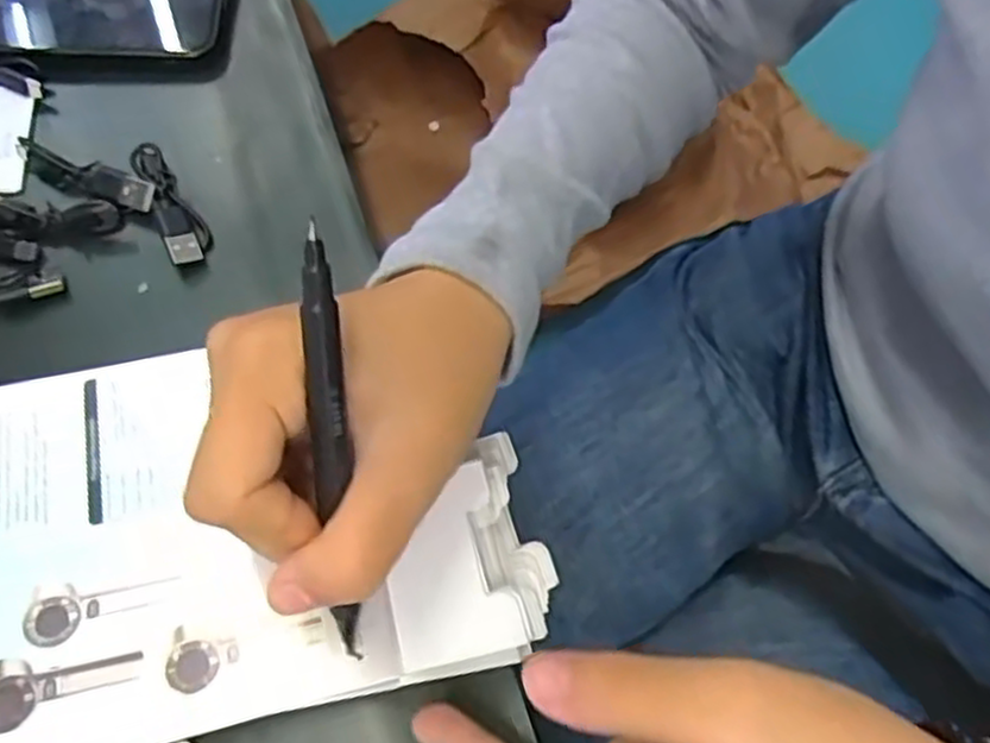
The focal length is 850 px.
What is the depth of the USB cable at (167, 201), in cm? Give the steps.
Opposite edges: (143, 142), (200, 265)
Actual size ≈ 5.7 cm
Size in pixels = √((200 - 143)² + (265 - 142)²) = 136 px
Distance = focal length × actual size / size in pixels = 850 × 5.7 / 136 = 35.6 cm
